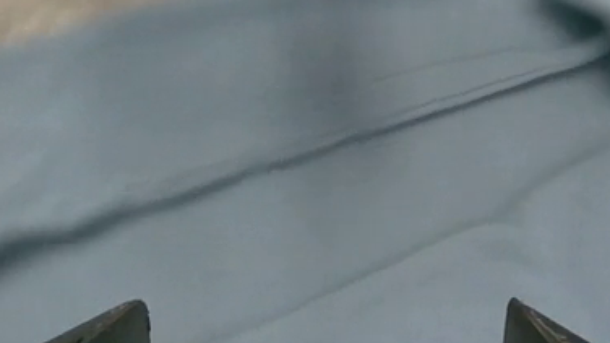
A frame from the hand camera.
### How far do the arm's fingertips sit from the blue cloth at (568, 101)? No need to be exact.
10 in

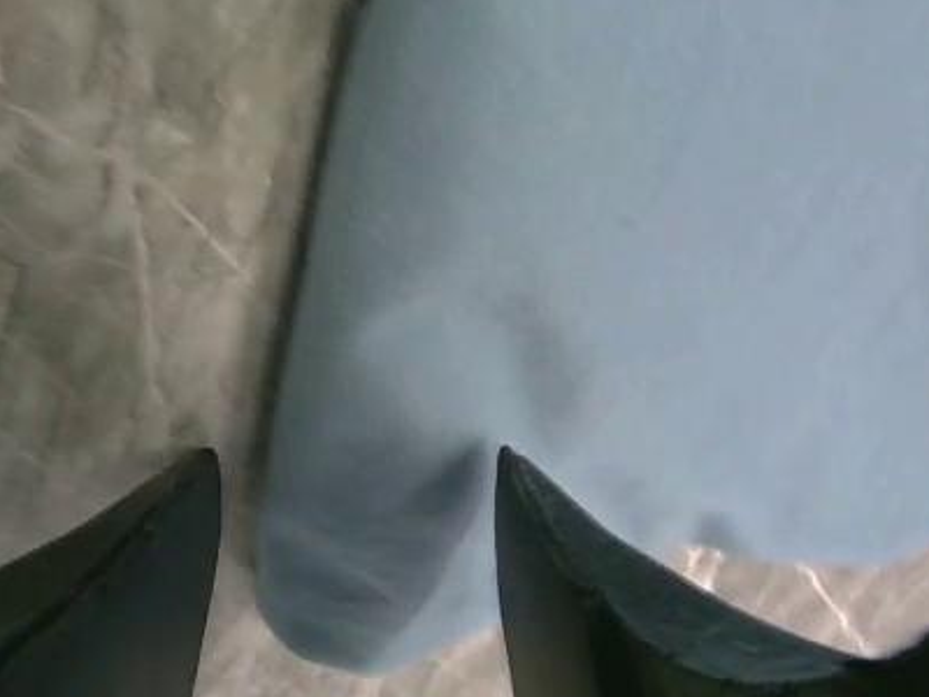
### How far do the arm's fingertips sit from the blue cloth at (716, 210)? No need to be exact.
3 in

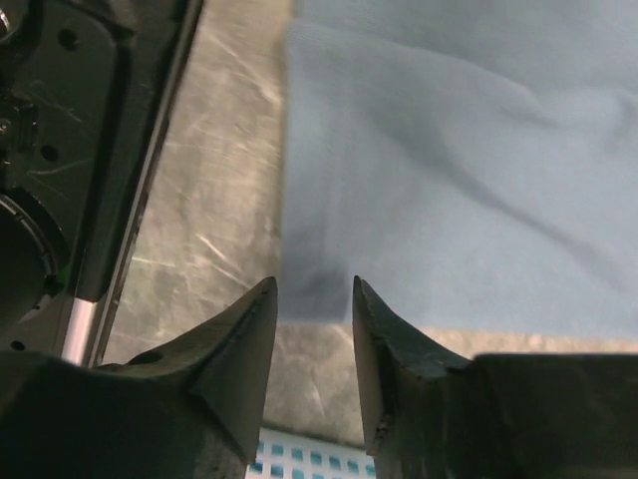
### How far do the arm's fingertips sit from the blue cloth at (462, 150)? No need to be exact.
3 in

